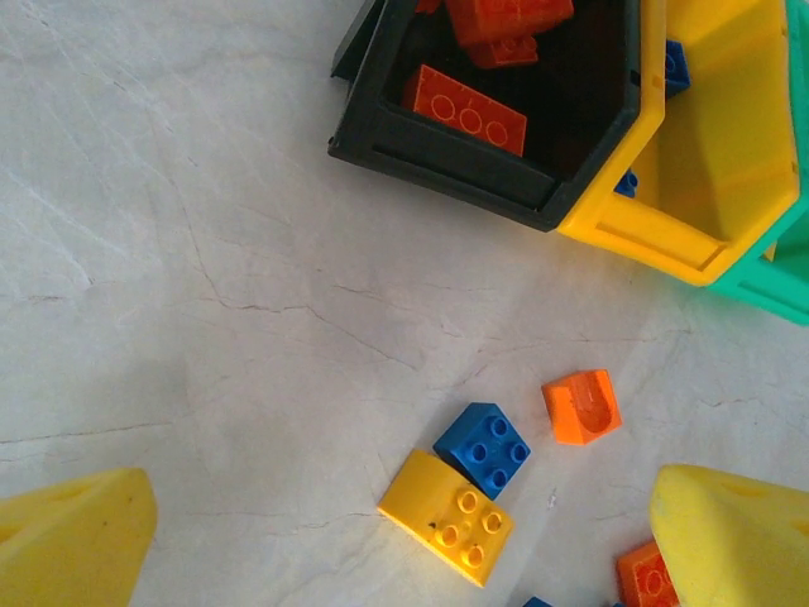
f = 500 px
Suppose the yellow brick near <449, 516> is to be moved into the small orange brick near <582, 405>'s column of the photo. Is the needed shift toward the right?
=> Yes.
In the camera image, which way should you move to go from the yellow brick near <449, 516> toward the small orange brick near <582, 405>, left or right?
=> Right.
